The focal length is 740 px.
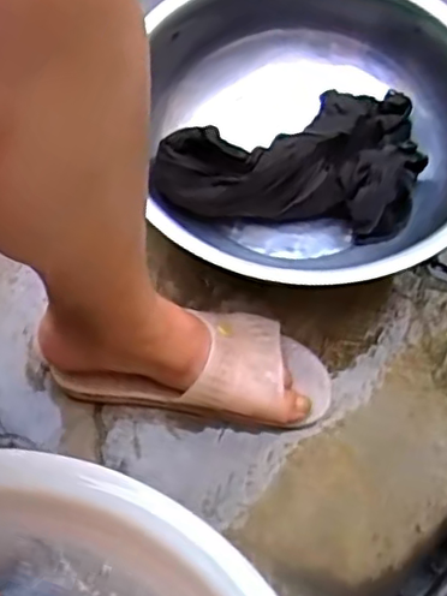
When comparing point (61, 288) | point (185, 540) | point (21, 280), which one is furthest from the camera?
point (21, 280)

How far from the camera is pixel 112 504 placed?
0.42 metres

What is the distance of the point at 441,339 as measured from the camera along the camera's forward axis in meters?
0.72

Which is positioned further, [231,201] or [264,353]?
[231,201]

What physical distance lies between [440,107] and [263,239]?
228 mm

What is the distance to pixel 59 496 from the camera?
42.7 cm

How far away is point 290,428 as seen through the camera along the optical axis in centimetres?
64.7

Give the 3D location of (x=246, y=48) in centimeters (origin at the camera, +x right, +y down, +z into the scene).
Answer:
(2.4, -26.4, 79.3)

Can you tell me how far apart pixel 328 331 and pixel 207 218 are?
16.2 centimetres

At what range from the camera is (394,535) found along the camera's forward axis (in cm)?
64.8

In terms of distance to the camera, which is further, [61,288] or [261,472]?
[261,472]

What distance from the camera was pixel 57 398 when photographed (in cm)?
64.5

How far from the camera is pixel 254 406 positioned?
0.63 meters

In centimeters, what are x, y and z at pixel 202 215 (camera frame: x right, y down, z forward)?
(-2.1, -8.1, 73.1)

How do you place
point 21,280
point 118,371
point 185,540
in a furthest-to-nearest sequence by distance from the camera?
point 21,280 → point 118,371 → point 185,540

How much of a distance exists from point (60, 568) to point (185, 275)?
0.33 meters

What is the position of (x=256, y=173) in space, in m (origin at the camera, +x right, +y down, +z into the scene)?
(0.030, -0.116, 0.699)

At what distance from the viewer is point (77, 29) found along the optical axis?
24.3cm

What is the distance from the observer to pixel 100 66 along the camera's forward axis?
0.26 meters

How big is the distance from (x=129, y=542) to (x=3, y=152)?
0.26m

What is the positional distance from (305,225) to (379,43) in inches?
8.02

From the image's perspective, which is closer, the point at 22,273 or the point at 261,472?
the point at 261,472

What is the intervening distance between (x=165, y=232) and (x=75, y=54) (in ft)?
1.22
